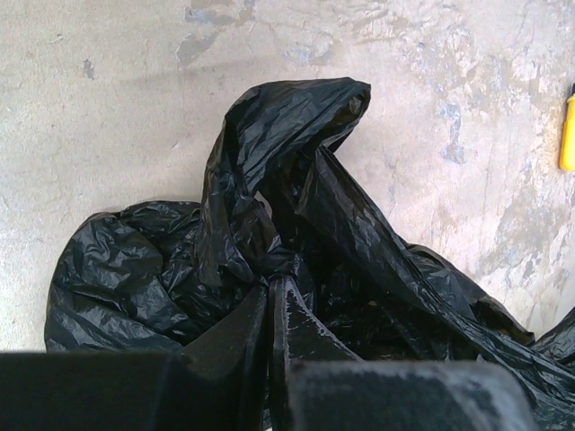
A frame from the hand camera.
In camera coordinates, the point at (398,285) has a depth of 16.4 cm.
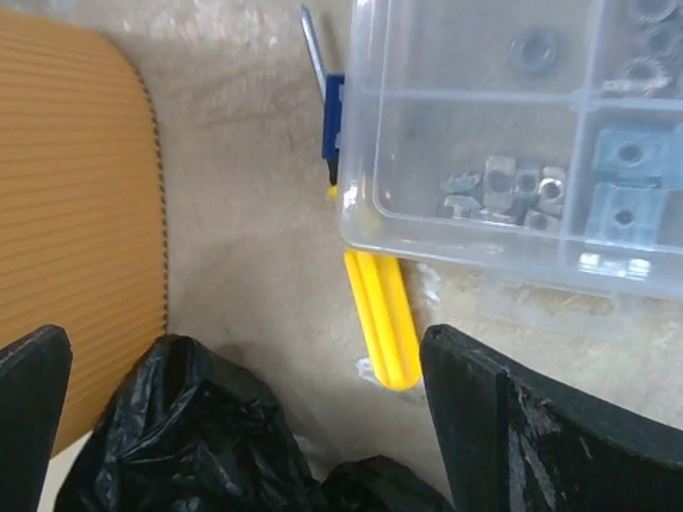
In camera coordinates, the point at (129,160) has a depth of 25.4 cm.
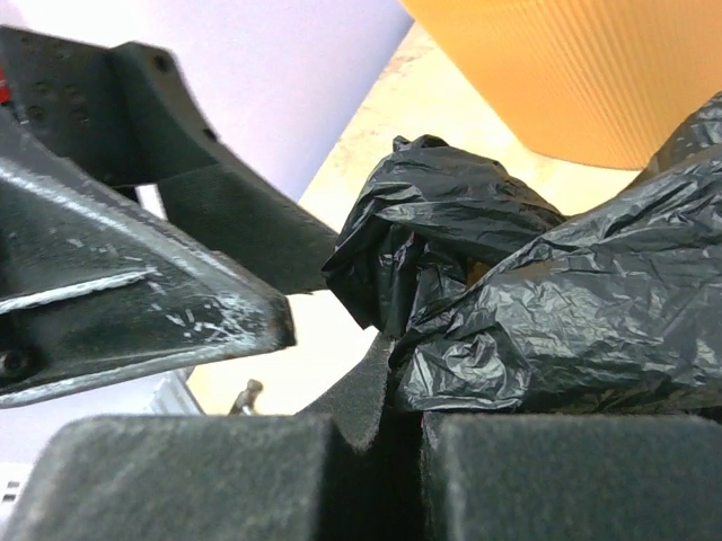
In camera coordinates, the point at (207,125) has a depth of 19.2 cm.
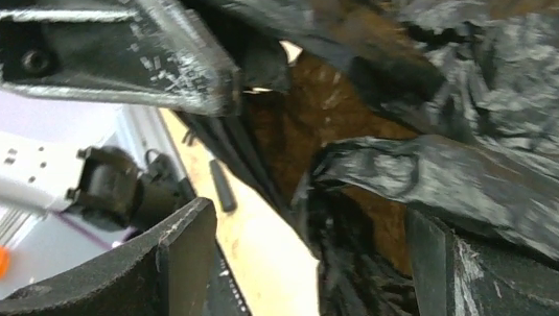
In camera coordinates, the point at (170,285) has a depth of 10.4 cm.
